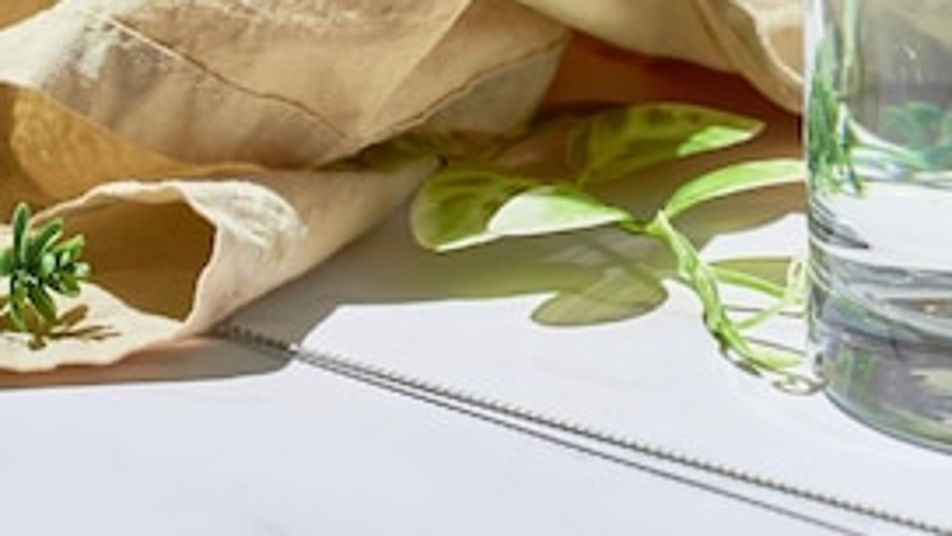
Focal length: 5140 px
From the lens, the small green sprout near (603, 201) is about 79 centimeters away.
